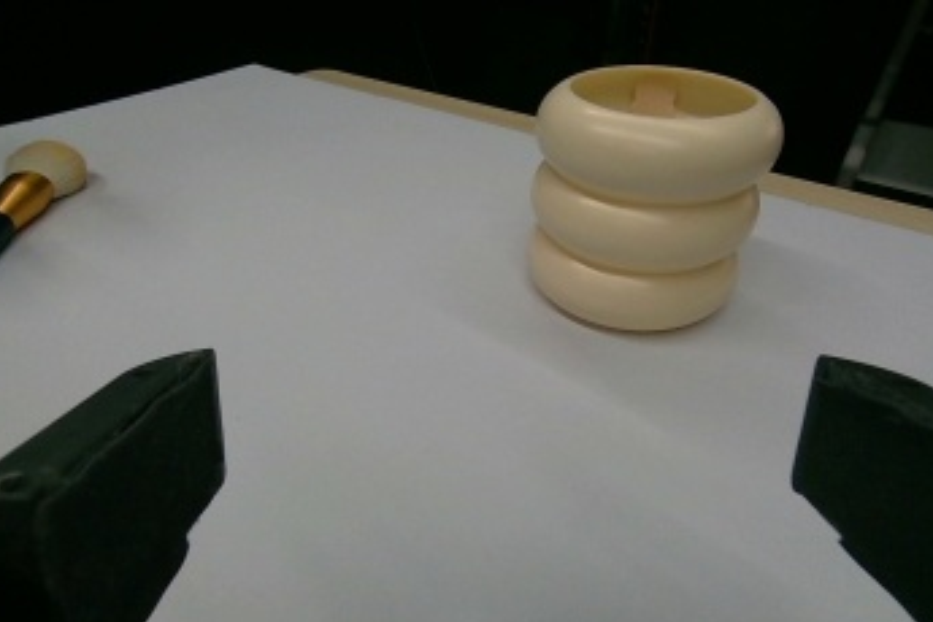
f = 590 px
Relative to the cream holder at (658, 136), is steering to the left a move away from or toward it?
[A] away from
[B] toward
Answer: [A]
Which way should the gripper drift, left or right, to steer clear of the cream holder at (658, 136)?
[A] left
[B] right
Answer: [A]
